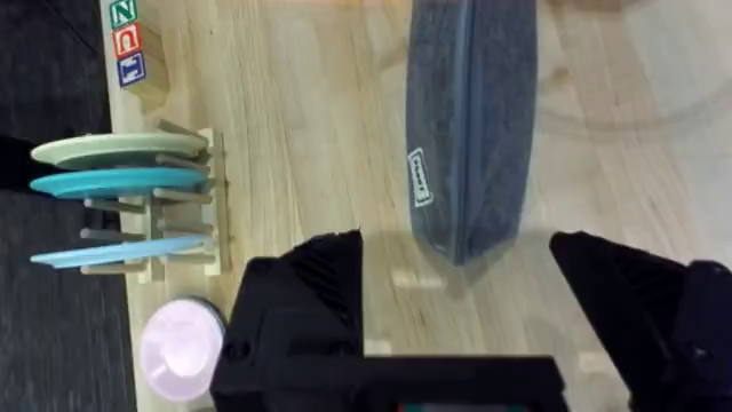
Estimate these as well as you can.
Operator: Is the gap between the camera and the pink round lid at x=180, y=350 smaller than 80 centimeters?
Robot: yes
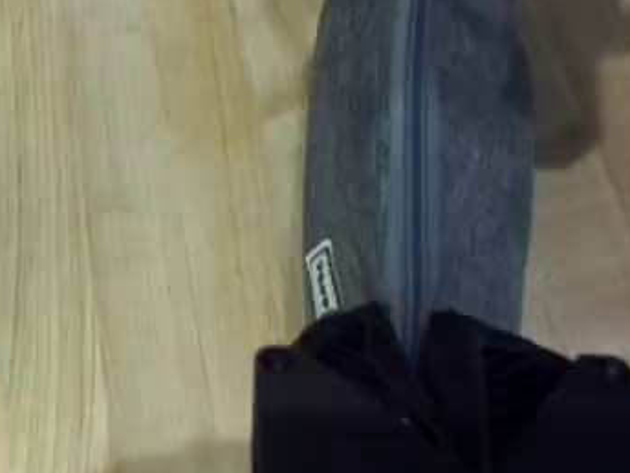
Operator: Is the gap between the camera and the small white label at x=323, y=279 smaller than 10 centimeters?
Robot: no
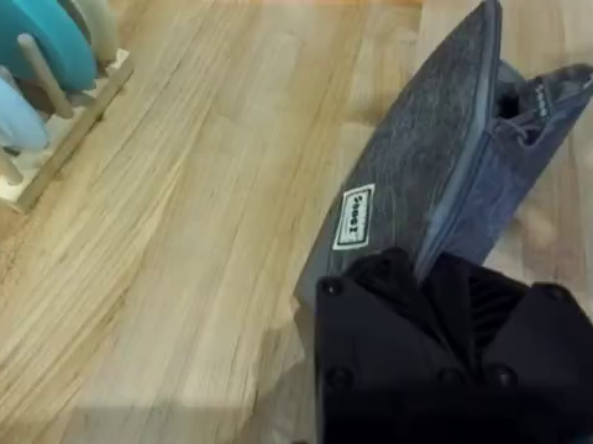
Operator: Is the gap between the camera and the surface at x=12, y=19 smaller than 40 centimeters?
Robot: yes
